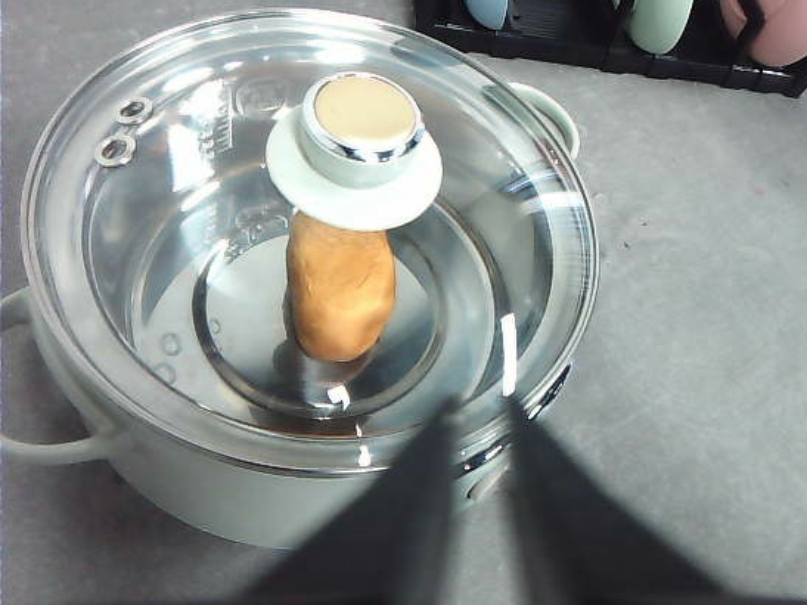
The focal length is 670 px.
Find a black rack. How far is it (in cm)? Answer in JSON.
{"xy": [562, 21], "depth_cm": 64.0}
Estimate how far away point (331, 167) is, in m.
0.26
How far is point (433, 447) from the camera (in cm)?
10.2
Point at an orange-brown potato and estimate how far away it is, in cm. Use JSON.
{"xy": [343, 276], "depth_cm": 31.9}
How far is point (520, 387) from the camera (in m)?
0.28
